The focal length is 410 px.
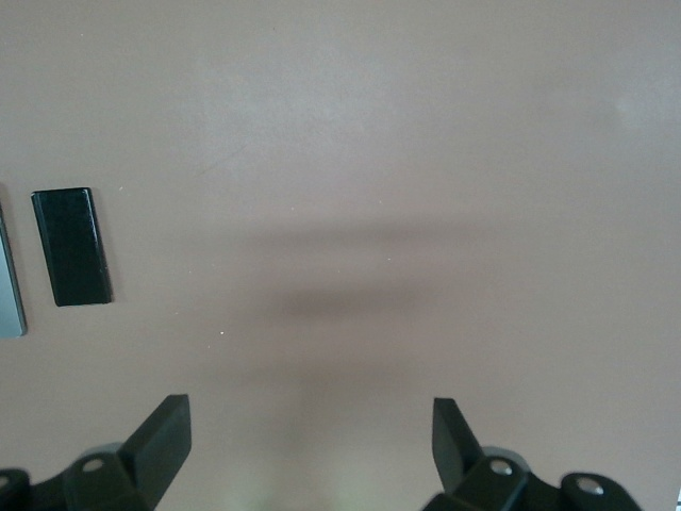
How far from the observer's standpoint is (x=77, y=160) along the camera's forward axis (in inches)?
20.64

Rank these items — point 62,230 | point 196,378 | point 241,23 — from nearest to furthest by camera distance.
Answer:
point 241,23 < point 62,230 < point 196,378

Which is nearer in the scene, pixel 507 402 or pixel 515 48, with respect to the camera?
pixel 515 48

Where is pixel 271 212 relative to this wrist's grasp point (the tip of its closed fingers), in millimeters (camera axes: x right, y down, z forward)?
(-84, -119, 385)

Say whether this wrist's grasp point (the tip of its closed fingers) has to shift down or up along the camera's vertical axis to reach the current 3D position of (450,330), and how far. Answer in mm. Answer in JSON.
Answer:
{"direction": "down", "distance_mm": 47}

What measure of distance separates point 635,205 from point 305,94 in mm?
474

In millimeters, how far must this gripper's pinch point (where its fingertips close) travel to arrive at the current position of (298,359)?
446

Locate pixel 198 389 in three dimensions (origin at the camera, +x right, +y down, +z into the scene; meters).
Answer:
(-0.213, 0.194, 0.603)

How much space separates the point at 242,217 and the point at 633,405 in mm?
657

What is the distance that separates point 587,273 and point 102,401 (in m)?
0.730

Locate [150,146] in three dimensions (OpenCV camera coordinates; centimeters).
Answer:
(-24.6, -14.2, 52.4)

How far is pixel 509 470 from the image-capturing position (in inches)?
4.01

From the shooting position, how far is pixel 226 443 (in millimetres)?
625

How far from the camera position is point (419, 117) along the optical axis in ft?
1.733

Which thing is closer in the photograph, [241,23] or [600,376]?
[241,23]

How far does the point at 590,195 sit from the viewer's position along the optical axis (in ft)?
1.832

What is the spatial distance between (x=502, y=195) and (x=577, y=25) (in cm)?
22.5

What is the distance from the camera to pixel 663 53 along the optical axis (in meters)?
0.521

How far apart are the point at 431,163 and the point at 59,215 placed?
495mm

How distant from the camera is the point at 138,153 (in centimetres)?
52.5

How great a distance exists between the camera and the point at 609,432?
645 millimetres

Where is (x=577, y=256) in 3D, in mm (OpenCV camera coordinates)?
(330, -2, 578)

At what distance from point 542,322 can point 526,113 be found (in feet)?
0.965

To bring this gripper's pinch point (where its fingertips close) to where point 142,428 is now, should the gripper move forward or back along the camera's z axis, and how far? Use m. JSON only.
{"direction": "back", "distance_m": 0.039}

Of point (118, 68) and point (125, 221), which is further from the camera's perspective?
point (125, 221)

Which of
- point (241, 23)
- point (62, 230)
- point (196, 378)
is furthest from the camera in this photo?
point (196, 378)

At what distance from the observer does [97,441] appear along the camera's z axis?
61.6 cm
